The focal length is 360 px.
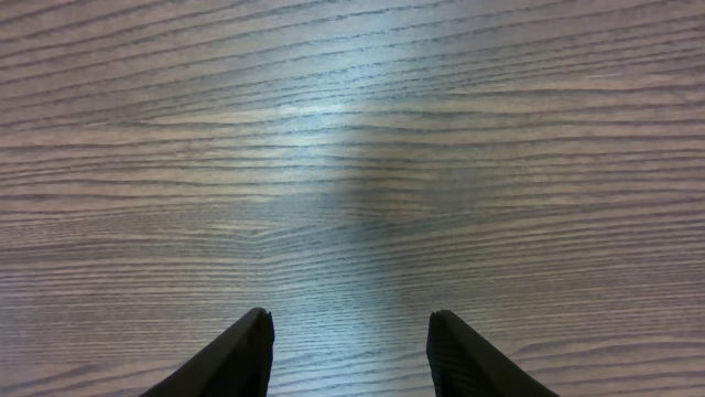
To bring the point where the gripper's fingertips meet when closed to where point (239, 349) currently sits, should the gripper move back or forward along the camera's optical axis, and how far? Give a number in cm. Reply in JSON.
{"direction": "back", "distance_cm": 2.5}

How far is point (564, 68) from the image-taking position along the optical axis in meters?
0.195

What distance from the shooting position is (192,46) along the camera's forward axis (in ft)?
0.658

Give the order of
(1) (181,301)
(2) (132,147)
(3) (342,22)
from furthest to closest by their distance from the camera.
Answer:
(1) (181,301), (2) (132,147), (3) (342,22)

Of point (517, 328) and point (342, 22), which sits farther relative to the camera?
point (517, 328)

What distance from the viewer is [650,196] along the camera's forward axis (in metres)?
0.209

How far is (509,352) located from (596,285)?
7.0 cm

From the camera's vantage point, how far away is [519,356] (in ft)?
0.777

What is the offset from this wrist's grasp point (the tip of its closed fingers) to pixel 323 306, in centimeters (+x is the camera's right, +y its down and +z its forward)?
(-1.7, 3.7, 13.9)

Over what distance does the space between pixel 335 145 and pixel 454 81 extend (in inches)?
2.99

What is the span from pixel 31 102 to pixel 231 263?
15.2cm

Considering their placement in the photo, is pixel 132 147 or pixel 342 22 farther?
pixel 132 147

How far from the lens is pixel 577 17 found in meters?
0.189

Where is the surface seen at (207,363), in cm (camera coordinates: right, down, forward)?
(-2.5, 3.0, 6.3)

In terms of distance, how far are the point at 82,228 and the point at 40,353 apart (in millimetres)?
104

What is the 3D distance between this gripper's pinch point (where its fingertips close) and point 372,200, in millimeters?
127

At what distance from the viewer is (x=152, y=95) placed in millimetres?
208

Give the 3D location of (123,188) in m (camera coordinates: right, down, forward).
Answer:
(-0.140, -0.006, 0.221)

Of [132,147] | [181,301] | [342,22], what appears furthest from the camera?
[181,301]

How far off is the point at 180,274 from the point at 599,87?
27.6 centimetres

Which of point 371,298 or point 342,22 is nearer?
point 342,22

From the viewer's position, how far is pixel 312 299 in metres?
0.233

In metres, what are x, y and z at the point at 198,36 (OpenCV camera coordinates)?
(-0.085, -0.090, 0.200)

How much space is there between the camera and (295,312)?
9.29 inches

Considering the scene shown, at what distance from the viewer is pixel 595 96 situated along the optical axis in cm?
19.8

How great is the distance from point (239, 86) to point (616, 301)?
0.878 ft

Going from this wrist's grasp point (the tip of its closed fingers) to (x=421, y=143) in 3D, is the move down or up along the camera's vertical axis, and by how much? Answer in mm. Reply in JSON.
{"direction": "up", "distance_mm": 66}
